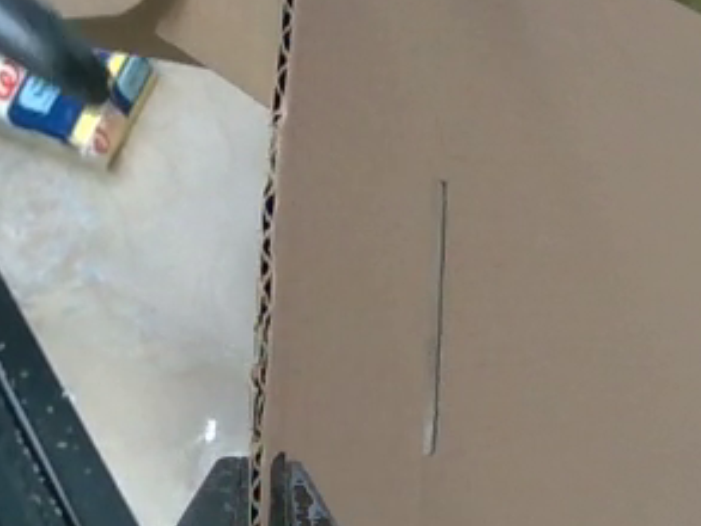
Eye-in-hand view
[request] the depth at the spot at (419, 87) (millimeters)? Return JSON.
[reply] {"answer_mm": 185}
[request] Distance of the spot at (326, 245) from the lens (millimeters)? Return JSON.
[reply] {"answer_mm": 157}
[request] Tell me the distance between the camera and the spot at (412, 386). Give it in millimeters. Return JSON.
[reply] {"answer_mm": 182}
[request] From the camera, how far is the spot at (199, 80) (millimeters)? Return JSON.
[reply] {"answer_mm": 663}
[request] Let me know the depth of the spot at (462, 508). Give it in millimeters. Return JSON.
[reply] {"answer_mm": 199}
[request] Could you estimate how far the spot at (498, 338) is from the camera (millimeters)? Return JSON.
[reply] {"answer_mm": 211}
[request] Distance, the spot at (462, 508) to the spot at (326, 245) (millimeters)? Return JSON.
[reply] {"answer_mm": 74}
